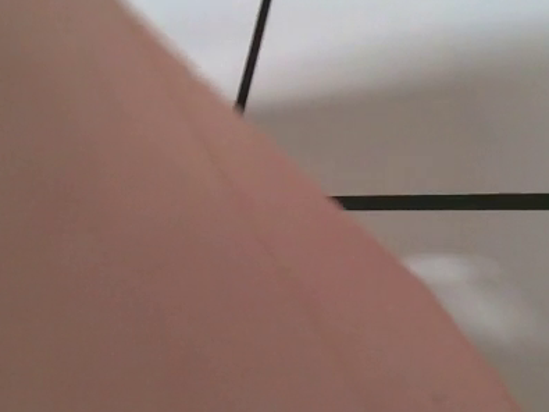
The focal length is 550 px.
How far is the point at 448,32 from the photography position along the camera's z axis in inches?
5.75

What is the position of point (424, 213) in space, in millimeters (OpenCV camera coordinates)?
(34, 2, 126)

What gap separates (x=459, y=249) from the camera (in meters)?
0.119

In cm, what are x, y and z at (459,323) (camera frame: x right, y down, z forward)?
(3.8, 2.4, 11.2)

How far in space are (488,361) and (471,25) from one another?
8.5cm

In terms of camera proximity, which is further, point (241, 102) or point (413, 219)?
point (241, 102)

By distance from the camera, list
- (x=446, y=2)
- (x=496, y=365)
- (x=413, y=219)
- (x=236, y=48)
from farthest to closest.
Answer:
(x=236, y=48), (x=446, y=2), (x=413, y=219), (x=496, y=365)

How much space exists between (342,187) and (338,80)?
34mm

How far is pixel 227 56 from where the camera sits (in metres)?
0.177

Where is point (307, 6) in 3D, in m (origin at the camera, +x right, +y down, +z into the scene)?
(0.010, -0.060, 0.172)

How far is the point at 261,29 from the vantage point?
17.5 centimetres

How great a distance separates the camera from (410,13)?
0.154m

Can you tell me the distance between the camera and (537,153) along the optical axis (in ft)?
0.398

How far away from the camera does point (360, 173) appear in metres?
0.138

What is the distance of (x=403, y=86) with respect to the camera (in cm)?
14.4

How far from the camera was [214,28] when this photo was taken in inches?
7.28

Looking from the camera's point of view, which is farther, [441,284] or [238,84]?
[238,84]

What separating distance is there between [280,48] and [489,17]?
5.9 centimetres

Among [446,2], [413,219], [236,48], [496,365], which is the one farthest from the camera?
[236,48]

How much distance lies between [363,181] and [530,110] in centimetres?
4.1

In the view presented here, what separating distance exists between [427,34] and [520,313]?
7.8 centimetres

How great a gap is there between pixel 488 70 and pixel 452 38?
0.015 metres

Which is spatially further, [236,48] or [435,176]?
[236,48]
